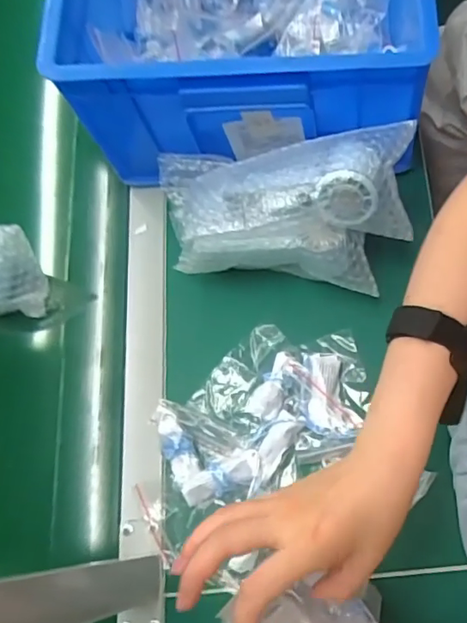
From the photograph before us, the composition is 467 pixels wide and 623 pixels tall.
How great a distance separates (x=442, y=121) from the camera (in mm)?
1074

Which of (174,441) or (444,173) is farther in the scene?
(444,173)

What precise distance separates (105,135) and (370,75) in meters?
0.269

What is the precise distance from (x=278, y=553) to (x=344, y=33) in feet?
1.907

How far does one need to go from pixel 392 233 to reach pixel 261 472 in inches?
10.20

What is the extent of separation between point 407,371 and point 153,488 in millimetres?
291

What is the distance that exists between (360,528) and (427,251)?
7.51 inches

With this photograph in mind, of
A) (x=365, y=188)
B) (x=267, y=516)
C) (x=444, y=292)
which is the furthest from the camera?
(x=365, y=188)

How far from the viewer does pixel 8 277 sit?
23.05 inches

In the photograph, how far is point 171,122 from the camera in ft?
1.795

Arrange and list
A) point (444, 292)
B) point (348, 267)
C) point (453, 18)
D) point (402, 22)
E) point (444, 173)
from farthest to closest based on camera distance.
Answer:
1. point (444, 173)
2. point (453, 18)
3. point (402, 22)
4. point (348, 267)
5. point (444, 292)

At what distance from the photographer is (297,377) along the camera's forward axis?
20.17 inches

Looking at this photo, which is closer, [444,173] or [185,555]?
[185,555]

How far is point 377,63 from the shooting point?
455mm

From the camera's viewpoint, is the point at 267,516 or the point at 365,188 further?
the point at 365,188

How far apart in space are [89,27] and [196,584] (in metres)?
0.498

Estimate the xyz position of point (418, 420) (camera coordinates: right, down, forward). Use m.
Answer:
(0.114, 0.068, 0.304)

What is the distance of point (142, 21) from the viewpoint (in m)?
0.677

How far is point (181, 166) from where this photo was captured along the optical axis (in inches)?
23.09

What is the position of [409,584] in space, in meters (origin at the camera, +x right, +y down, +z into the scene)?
(0.159, 0.250, 0.437)

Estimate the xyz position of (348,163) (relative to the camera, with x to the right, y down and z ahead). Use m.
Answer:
(0.104, -0.126, 0.466)

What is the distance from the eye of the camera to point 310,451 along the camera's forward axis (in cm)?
49.1

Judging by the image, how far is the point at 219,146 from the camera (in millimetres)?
590
